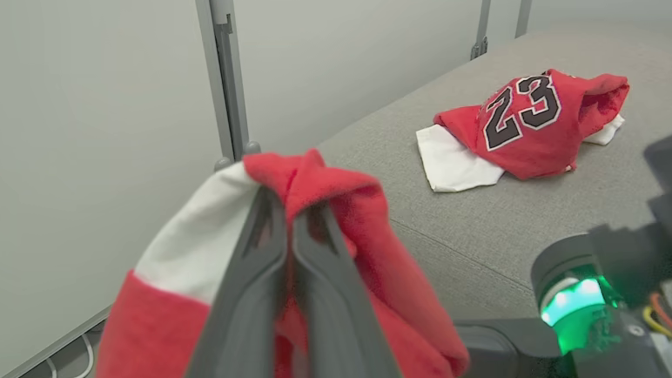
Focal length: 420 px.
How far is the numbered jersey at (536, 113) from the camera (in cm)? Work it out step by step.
Real size ≈ 11.6 cm
Endpoints: (520, 78), (563, 171)
Apparent size = √((563 - 520)² + (171 - 78)²) = 102 px
Depth = focal length · real size / apparent size = 420 · 11.6 / 102 = 47.8 cm
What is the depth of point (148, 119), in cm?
68.3
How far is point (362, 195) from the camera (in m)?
0.10
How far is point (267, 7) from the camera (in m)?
0.79
